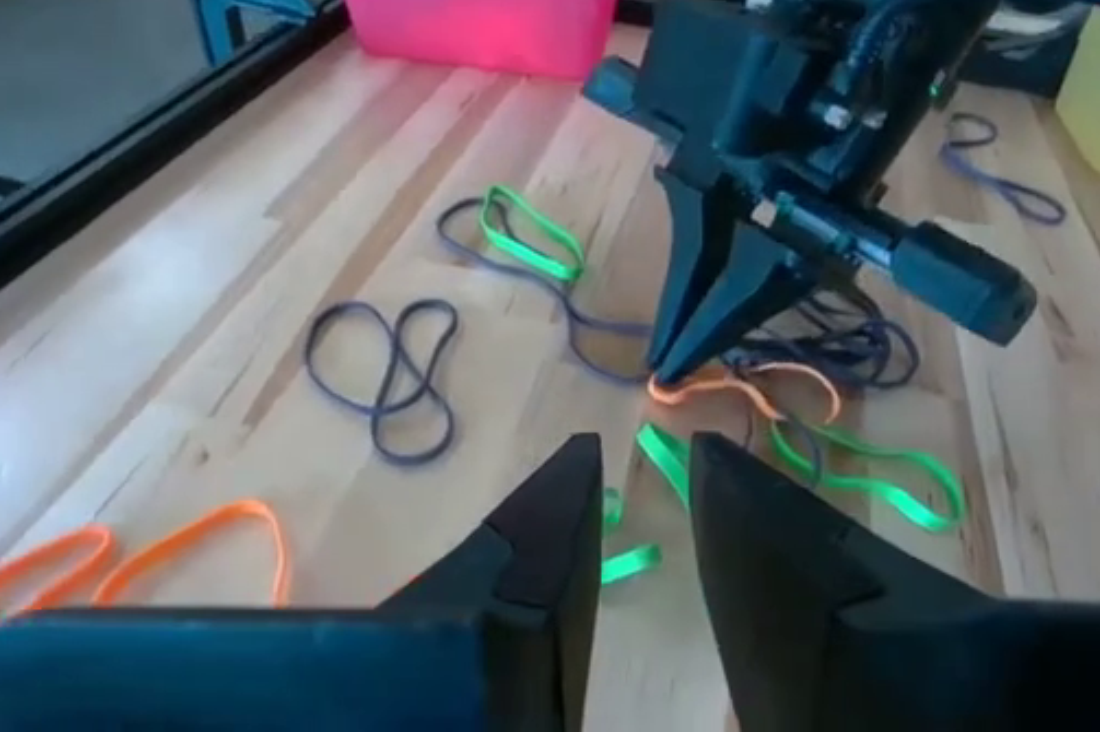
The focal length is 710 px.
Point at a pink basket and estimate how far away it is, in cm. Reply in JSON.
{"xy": [488, 7], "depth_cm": 44.7}
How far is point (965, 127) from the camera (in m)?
0.478
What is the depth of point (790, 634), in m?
0.067
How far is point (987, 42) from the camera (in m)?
0.534
